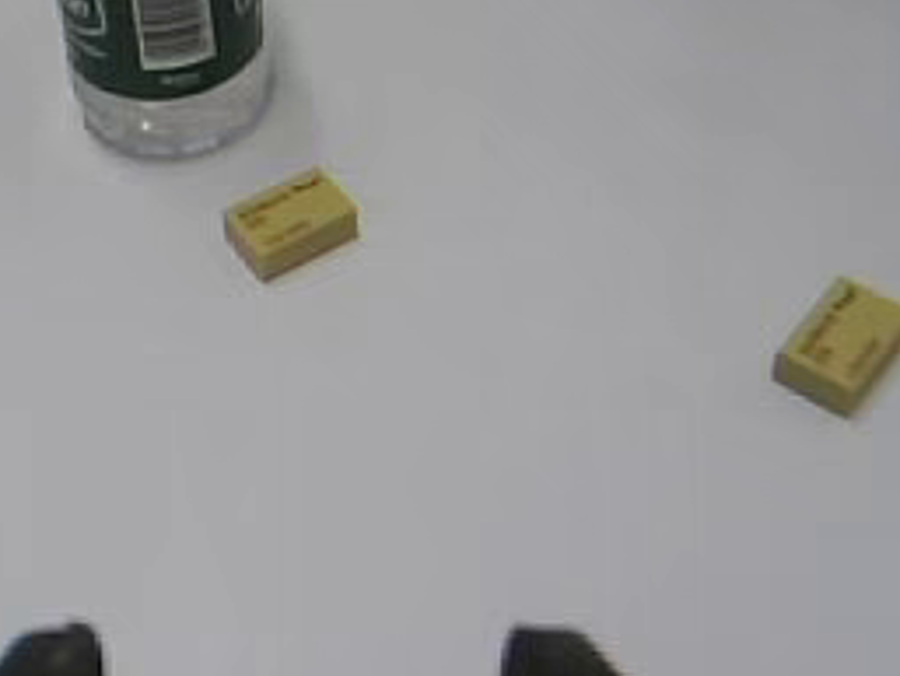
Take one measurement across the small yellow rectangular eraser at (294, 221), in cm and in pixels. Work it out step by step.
True span ≈ 3.3 cm
Endpoints: (238, 248), (346, 197)
Span in the image = √((346 − 238)² + (248 − 197)²) = 119 px
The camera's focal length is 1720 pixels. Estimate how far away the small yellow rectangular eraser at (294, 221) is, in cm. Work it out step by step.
Distance = focal length × true span / span in the image = 1720 × 3.3 / 119 = 47.7 cm
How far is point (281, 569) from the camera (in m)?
0.406
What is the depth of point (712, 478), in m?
0.418
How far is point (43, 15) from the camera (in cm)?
55.3
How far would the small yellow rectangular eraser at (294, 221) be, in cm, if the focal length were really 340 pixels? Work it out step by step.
Distance = focal length × true span / span in the image = 340 × 3.3 / 119 = 9.4 cm
